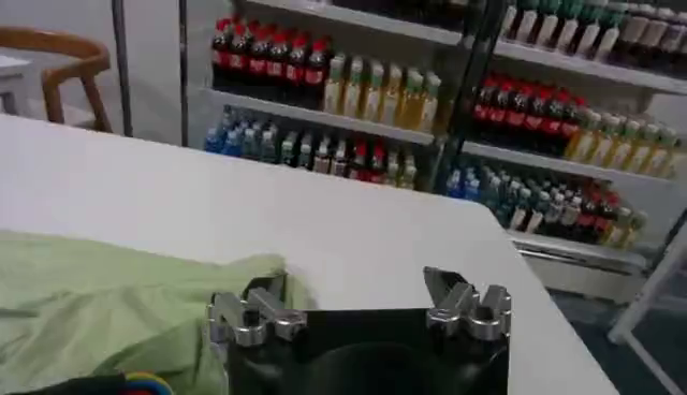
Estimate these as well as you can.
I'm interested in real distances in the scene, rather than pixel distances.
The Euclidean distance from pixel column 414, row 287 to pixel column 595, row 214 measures 140cm.
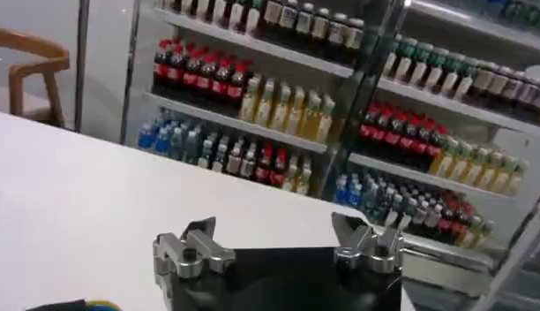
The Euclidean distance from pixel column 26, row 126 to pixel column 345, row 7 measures 140cm.
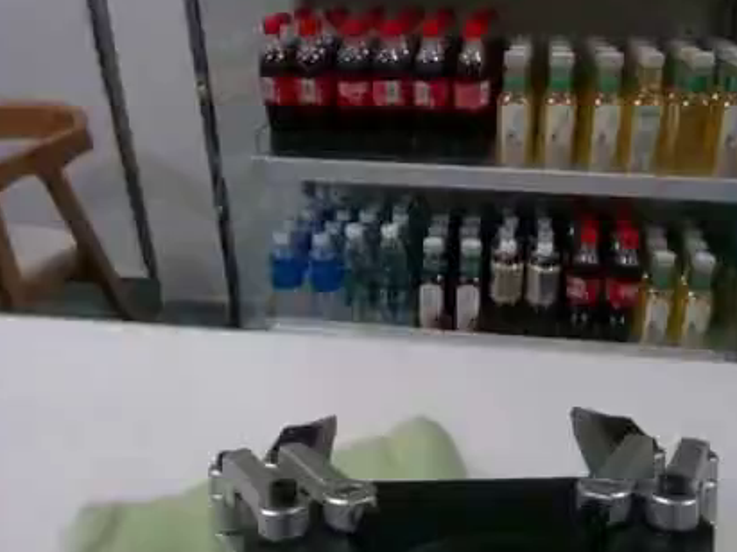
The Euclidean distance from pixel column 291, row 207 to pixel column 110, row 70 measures 78cm.
